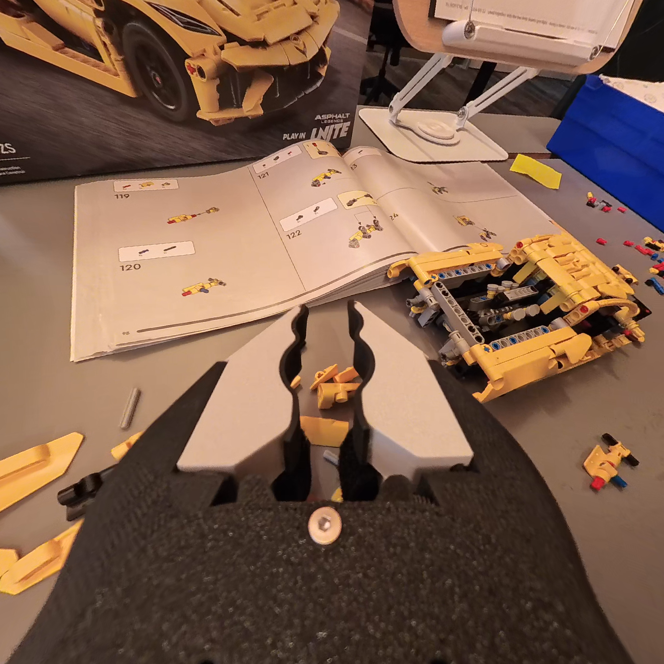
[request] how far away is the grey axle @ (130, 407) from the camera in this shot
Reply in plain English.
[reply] It's roughly 16.1cm from the lens.
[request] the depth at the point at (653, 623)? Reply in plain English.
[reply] Roughly 15.0cm from the viewpoint.
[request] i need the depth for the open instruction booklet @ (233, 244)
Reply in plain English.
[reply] 24.6cm, roughly.
